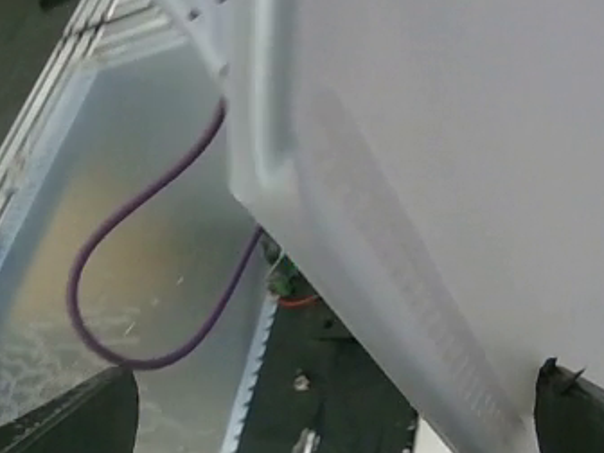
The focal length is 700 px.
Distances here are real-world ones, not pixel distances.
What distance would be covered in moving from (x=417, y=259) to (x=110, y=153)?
60.5cm

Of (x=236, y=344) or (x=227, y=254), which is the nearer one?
(x=236, y=344)

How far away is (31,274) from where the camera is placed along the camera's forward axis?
63.4 centimetres

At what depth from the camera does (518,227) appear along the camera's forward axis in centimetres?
14.1

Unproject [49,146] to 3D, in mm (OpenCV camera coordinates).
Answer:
(-255, -79, 737)

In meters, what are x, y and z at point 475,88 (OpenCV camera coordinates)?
(0.032, -0.025, 0.130)

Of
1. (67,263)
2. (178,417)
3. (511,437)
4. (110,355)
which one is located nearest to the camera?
(511,437)

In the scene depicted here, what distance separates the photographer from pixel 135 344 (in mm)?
524

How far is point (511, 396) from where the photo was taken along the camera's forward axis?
0.458 feet

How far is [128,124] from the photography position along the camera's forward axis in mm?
700

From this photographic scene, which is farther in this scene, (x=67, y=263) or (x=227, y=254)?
(x=67, y=263)

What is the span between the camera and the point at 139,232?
60.2cm

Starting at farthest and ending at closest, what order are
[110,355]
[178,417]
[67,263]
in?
[67,263] → [110,355] → [178,417]

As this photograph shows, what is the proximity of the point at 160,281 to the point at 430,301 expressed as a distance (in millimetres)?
452

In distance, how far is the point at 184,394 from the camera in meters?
0.47

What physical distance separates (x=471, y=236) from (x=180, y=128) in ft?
1.78

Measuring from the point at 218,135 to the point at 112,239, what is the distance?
0.420ft

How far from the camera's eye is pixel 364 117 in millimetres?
112

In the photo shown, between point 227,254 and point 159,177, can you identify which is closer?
point 227,254

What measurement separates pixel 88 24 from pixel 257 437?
62.8cm

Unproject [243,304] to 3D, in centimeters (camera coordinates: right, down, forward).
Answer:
(-4.0, 5.5, 49.2)

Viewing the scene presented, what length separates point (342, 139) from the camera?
0.353ft

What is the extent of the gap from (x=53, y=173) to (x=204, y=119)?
0.18 meters
